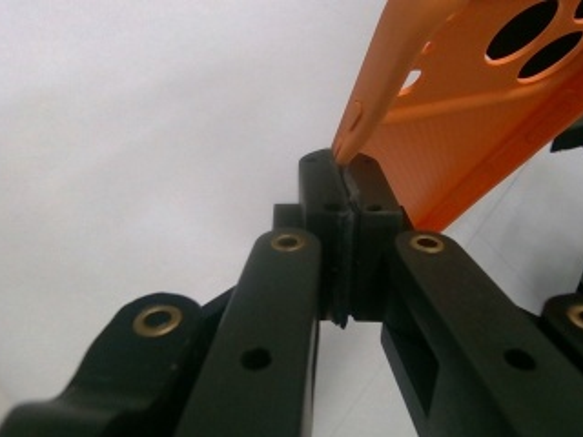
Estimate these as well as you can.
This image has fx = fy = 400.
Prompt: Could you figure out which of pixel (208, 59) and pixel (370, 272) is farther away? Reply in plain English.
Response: Pixel (208, 59), by depth.

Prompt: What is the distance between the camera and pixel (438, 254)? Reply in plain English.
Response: Depth: 2.9 inches.

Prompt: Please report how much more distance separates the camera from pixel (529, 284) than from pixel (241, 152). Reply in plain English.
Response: by 2.0 inches

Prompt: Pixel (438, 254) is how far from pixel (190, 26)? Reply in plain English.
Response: I'd say 12.6 inches.

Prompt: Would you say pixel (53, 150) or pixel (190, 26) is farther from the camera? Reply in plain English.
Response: Pixel (190, 26) is deeper.

